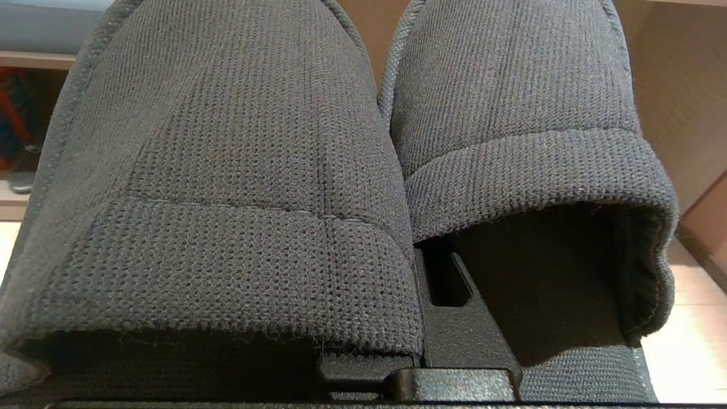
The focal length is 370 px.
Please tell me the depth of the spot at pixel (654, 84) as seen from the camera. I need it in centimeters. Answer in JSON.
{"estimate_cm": 114.6}
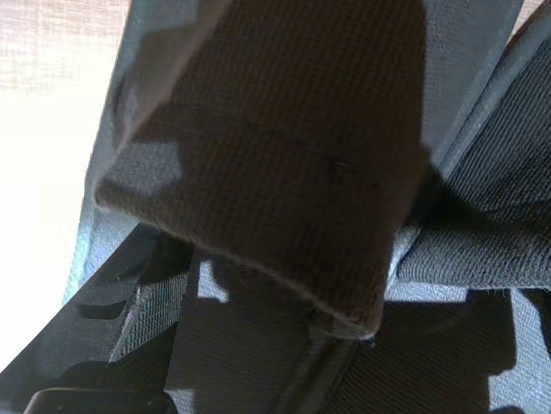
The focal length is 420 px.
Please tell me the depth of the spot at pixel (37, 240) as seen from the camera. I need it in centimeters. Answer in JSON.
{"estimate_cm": 13.3}
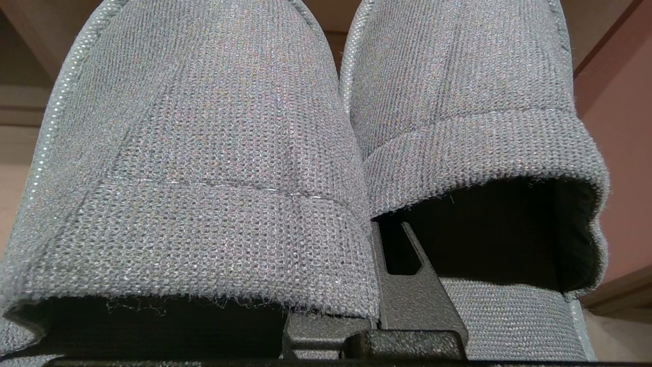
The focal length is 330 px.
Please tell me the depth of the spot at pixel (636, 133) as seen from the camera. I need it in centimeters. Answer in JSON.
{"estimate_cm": 62.3}
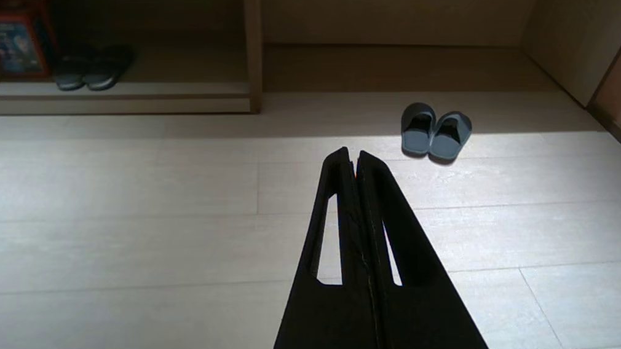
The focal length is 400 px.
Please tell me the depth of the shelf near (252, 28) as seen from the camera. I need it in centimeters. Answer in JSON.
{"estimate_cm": 112.4}
